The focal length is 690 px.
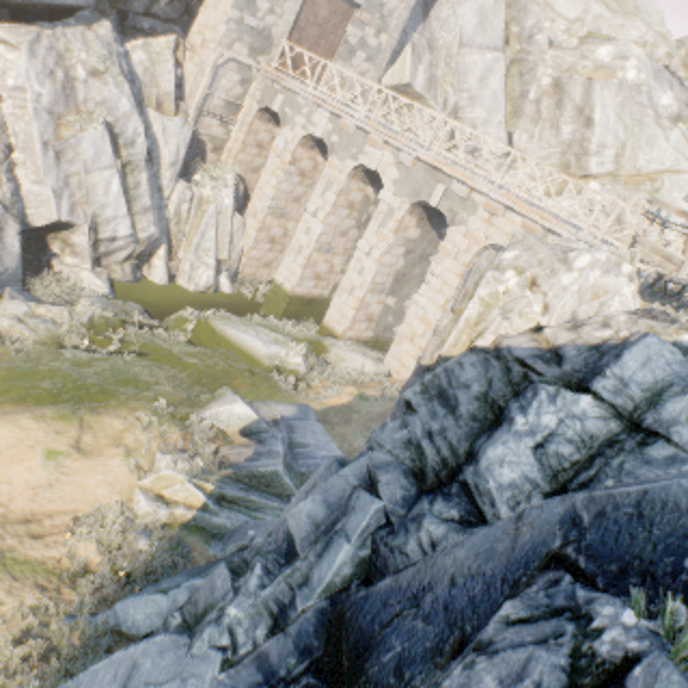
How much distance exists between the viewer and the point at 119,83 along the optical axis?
868 inches

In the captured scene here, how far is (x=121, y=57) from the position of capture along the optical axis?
22720 millimetres

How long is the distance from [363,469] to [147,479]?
6.65 m

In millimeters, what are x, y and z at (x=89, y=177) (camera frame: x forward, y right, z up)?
(21749, -8208, 5434)

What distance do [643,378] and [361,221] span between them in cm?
1933

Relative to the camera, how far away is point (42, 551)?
471 inches

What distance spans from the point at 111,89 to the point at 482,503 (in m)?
20.0

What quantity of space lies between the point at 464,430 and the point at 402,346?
1426 cm

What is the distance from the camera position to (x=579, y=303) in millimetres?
9298

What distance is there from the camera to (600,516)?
5.33 metres

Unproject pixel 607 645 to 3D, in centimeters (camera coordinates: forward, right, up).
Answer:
(358, 127, -142)

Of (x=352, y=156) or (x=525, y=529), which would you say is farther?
(x=352, y=156)

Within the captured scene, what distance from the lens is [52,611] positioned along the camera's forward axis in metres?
10.8

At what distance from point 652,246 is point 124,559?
1029 centimetres

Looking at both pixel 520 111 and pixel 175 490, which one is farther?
pixel 520 111

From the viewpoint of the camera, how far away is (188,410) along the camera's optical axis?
16205mm

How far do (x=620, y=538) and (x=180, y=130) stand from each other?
23.3 m

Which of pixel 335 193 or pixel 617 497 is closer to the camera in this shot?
pixel 617 497

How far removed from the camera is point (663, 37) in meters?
37.8

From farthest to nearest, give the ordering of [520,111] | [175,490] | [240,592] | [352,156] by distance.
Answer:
[520,111]
[352,156]
[175,490]
[240,592]

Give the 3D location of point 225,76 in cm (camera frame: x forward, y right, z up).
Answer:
(2586, -466, 1056)

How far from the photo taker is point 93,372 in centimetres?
1634

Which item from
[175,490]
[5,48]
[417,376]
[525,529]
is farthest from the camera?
[5,48]
